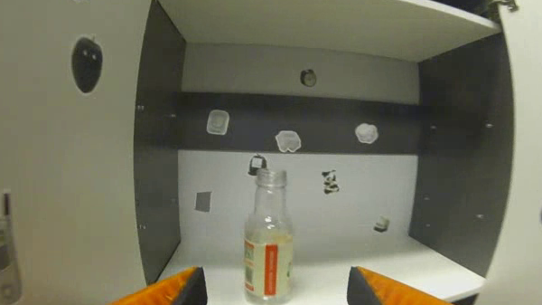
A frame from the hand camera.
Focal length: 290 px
Which one is less deep in the scene, the surface at 128,274 or the surface at 241,138? -> The surface at 128,274.
What's the distance to the surface at 349,94 from the camera position? -> 52.9cm.
Under 20cm from the camera, the surface at 61,130? Reply YES or NO. -> YES.
What distance is the surface at 222,156 from the camera at? -> 50.8cm.
the depth at the surface at 490,96? -> 33.2cm.
how far apart the surface at 241,138 and the surface at 222,156 -> 4.9cm.
Compute the depth of the surface at 317,296 in camera coordinates. -> 34.3cm.
Tell me the distance between the surface at 490,96 and the surface at 349,94. -> 26.6cm.
